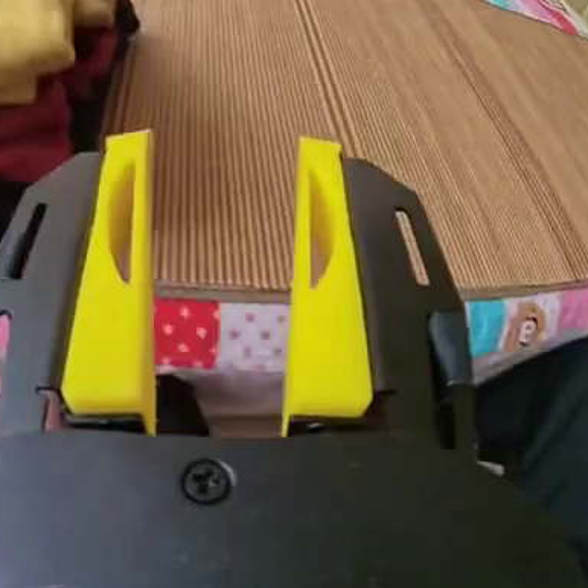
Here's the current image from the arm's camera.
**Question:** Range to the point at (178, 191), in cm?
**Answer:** ~41.0 cm

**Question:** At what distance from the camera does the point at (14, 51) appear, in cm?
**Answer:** ~19.5 cm

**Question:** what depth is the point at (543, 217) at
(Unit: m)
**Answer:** ~0.614 m

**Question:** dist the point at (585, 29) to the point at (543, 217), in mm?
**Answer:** ~1187 mm

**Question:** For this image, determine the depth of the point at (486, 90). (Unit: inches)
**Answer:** ~28.5 in

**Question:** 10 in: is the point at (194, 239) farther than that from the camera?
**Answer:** Yes

